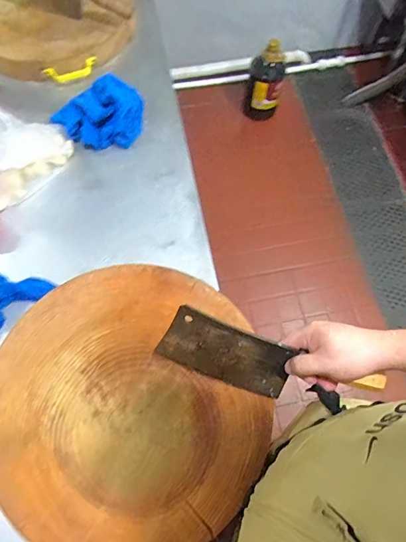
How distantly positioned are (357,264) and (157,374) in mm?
1430

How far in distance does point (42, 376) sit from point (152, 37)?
748 millimetres

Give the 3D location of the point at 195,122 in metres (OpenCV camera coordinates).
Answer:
(-0.035, -0.684, 1.865)

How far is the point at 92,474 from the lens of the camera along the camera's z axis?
1.686 feet

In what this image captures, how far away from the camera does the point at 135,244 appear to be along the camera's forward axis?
2.466 feet

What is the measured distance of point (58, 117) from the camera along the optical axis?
0.80 m

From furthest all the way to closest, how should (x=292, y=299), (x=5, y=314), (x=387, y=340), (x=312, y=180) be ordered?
(x=312, y=180), (x=292, y=299), (x=5, y=314), (x=387, y=340)

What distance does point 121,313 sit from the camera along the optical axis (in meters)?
0.59

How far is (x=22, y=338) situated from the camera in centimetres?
57.3

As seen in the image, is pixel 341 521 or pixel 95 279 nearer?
pixel 341 521

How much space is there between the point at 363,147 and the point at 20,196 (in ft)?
5.46

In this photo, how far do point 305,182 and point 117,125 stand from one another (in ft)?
4.01

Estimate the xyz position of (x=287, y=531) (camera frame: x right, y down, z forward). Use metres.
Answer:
(0.066, 0.203, 0.316)

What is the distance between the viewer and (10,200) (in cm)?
75.6

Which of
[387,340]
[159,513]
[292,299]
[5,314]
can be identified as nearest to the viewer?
[387,340]

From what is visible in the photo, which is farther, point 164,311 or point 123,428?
point 164,311

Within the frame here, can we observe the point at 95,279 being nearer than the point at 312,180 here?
Yes

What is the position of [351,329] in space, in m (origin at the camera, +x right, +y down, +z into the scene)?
(0.163, 0.064, 0.444)

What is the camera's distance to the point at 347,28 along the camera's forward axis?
1.93 metres

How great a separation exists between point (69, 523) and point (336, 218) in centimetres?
161.9

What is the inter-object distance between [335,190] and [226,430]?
151.2 centimetres

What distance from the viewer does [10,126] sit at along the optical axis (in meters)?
0.64

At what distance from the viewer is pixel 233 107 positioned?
1.83 m
